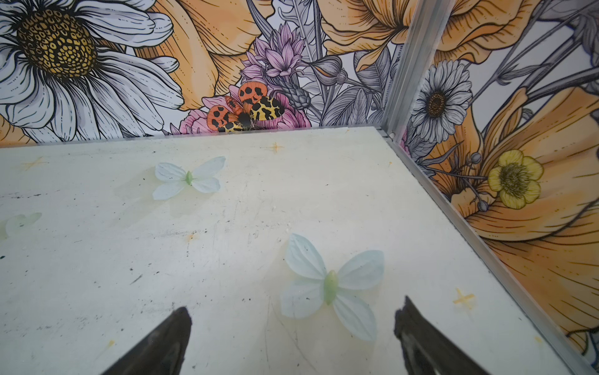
> How far is point (403,331) from me, looking through this camera? No need to be exact. Reply in plain English.
Around 9 cm.
> How far is point (342,289) from me, looking through this camera? No need to be exact. Reply in plain English.
Around 20 cm.
> How far is point (376,278) from me, looking through this camera? No need to be exact. Reply in plain English.
Around 21 cm.
> How far is point (211,315) from me, looking through this camera? No need to be exact. Reply in plain English.
Around 18 cm.
> How far is point (366,233) from me, looking through this camera? No need to be exact. Reply in plain English.
Around 24 cm.
> How far is point (267,197) from me, looking through this camera? No need to be exact. Reply in plain English.
Around 28 cm.
> What's the depth of point (387,190) in this frame? No need to be exact. Reply in plain English.
Roughly 29 cm.
> Find the real distance, not the image one, between point (211,315) and point (387,190). No need to be exact. Reply in plain English.
roughly 25 cm
